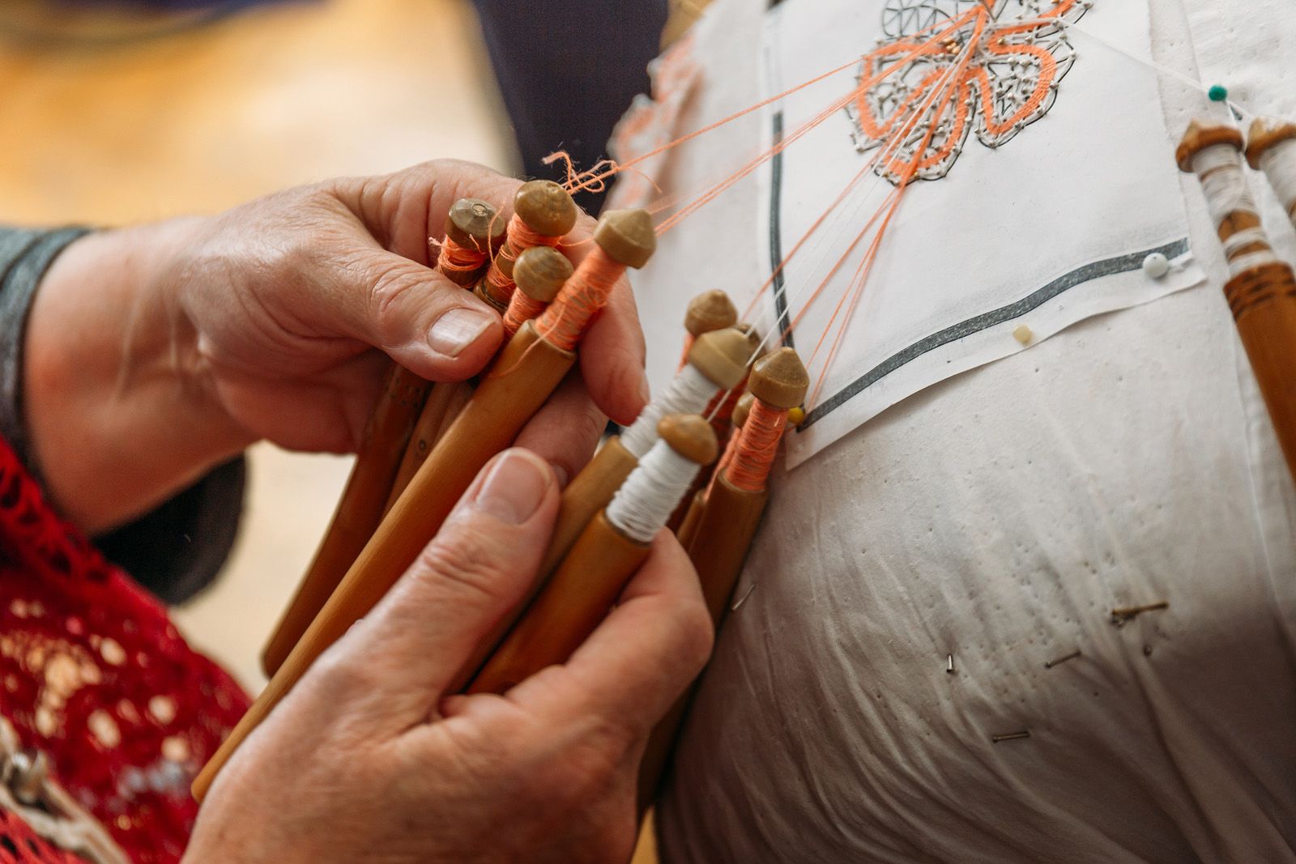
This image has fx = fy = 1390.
What is the depth value of the bobbin wound with white thread @ [603, 557]? Round it. Tell me briefly.
I'd estimate 26 cm.

Guess how far the wooden lace bobbin @ [463, 453] is from the lens. Round it. Tell me briefly.
About 29 cm.

How far do you reckon the bobbin wound with white thread @ [603, 557] is from the wooden lace bobbin @ [463, 453]? Round it. Tell me briefly.
It's about 4 cm.

Camera-to-point [57, 619] range? Round it. Tell me briefly.
37 cm.

